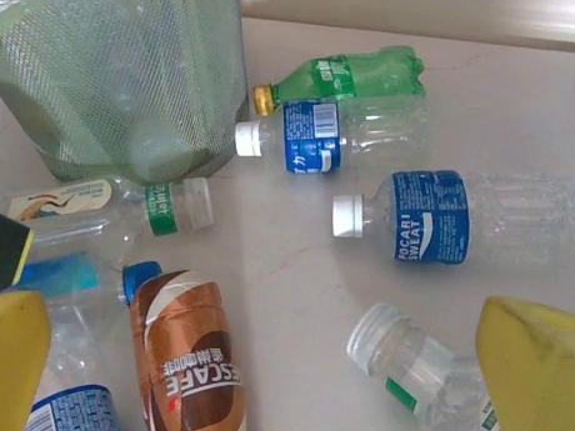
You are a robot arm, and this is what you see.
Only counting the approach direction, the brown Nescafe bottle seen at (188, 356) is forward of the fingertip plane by 0.12 m.
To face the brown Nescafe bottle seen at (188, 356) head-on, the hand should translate 0.04 m to the left and 0.15 m down.
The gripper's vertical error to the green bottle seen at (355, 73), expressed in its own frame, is 0.07 m down.
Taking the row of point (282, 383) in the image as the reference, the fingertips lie above it.
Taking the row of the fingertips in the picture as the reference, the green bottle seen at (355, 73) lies above it.
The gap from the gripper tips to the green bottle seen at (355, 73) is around 0.38 m.
